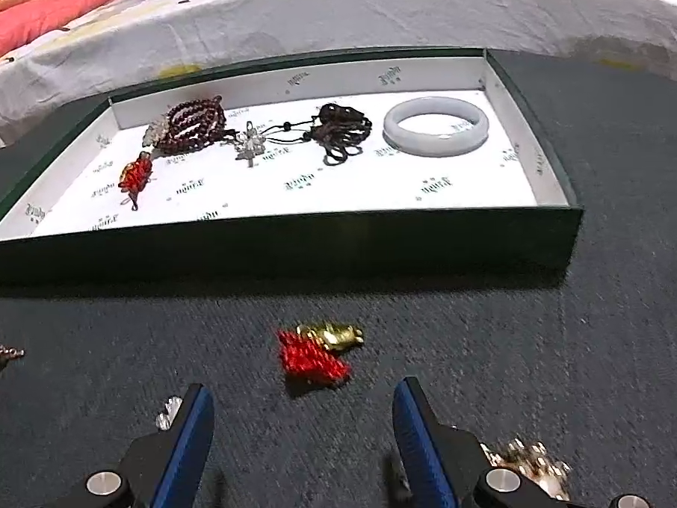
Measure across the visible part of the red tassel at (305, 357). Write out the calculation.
True span ≈ 2.6 cm
Endpoints: (279, 350), (350, 371)
Span in pixels = √((350 - 279)² + (371 - 350)²) = 74 px
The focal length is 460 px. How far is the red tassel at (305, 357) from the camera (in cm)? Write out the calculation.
Distance = focal length × true span / span in pixels = 460 × 2.6 / 74 = 16.2 cm
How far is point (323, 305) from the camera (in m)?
0.19
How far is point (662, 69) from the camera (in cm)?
37.9
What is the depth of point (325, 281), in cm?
20.0
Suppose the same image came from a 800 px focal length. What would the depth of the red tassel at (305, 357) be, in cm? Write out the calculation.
Distance = focal length × true span / span in pixels = 800 × 2.6 / 74 = 28.1 cm
